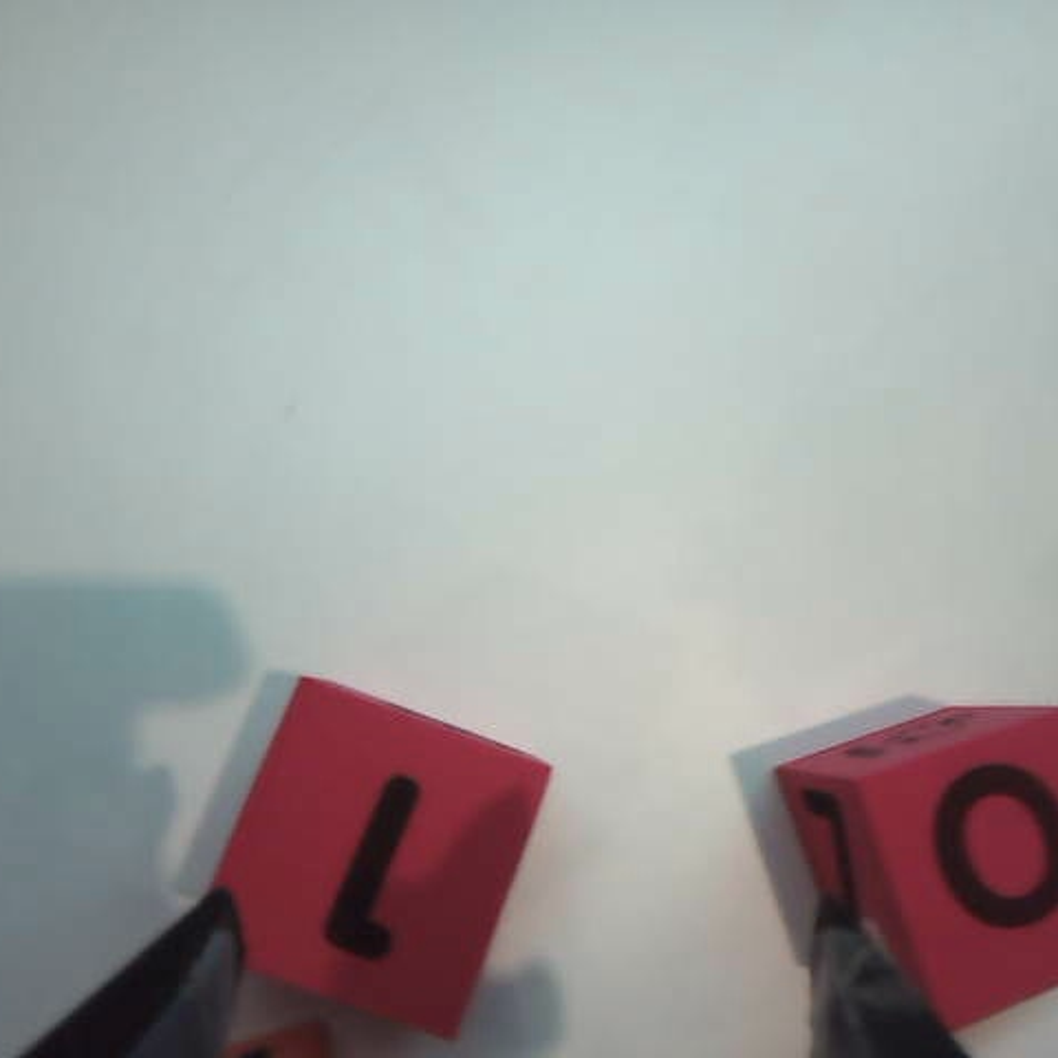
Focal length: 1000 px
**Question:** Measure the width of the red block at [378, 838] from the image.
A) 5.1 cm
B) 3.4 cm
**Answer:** A

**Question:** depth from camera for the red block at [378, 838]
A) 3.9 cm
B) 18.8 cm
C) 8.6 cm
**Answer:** B

